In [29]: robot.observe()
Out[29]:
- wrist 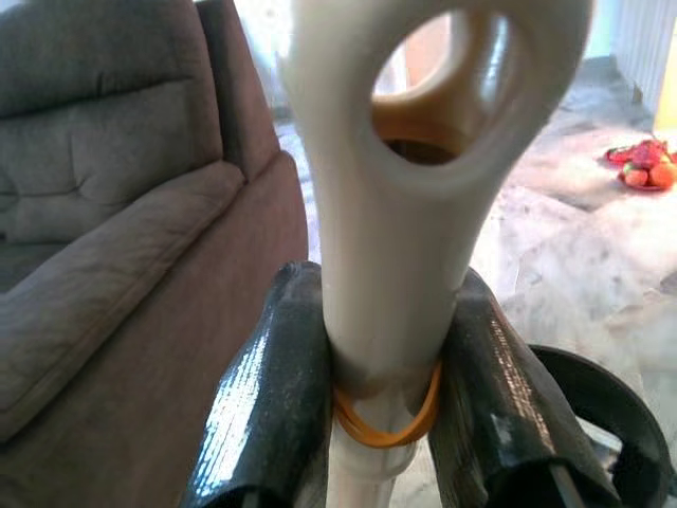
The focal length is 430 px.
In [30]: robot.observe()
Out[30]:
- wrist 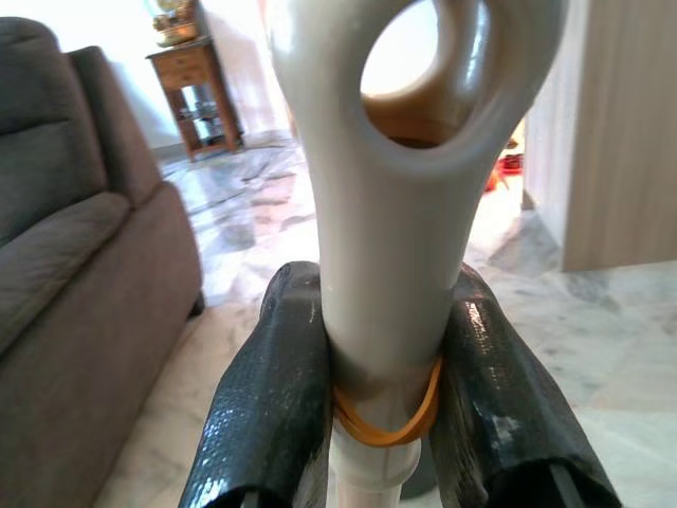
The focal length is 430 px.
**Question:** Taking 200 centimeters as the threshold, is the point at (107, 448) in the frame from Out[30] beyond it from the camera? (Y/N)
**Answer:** N.

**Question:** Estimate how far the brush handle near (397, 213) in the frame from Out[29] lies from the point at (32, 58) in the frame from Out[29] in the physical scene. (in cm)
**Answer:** 110.2

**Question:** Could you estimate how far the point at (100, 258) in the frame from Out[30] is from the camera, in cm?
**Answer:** 91.6

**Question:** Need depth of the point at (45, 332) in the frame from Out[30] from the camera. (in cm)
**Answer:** 81.3

